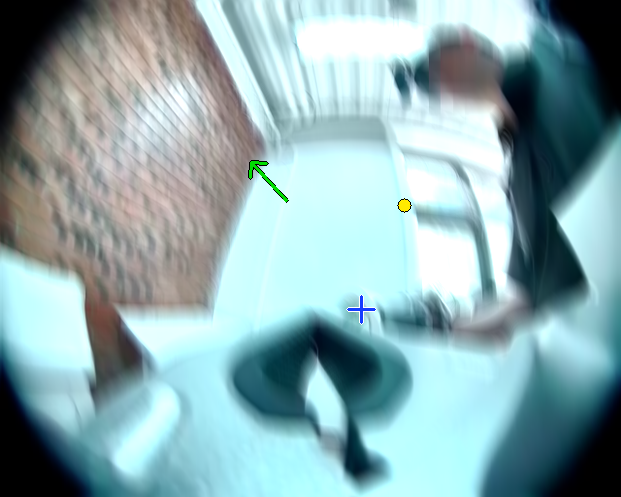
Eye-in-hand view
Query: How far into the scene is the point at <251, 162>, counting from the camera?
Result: 1.283 m
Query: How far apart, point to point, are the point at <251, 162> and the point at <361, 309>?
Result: 1.542 m
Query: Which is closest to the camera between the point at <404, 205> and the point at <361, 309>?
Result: the point at <361, 309>
